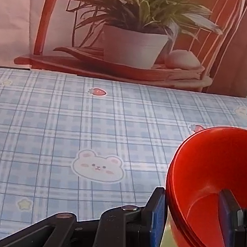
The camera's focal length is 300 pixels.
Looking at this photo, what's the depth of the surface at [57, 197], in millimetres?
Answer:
The depth is 334 millimetres.
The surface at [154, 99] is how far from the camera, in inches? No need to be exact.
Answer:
Around 21 inches.
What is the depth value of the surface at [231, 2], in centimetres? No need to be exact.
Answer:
Around 57 centimetres.
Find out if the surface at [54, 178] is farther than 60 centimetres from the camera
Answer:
no
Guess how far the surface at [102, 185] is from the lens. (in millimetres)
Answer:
The surface at [102, 185] sits about 360 millimetres away.
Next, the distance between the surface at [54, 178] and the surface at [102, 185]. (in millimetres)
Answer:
Looks like 60 millimetres.
